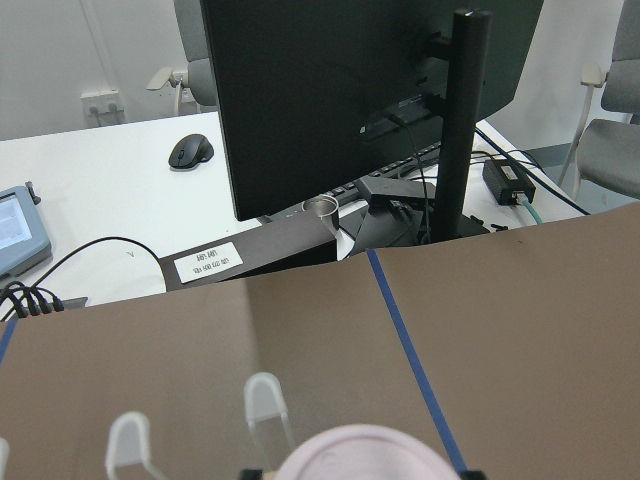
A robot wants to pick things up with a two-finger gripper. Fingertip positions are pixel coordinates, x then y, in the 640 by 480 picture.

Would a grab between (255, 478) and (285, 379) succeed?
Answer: Yes

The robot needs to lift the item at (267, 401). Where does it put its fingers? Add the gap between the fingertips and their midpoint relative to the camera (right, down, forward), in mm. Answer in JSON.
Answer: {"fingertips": [[233, 432], [308, 420]], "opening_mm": 42, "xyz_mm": [-28, 104, 256]}

